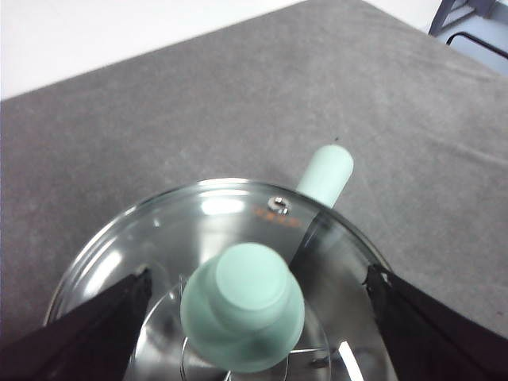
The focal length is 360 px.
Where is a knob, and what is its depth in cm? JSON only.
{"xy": [242, 306], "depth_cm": 12.3}
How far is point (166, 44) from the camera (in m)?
0.544
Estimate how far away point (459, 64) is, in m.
0.619
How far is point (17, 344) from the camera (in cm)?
7.8
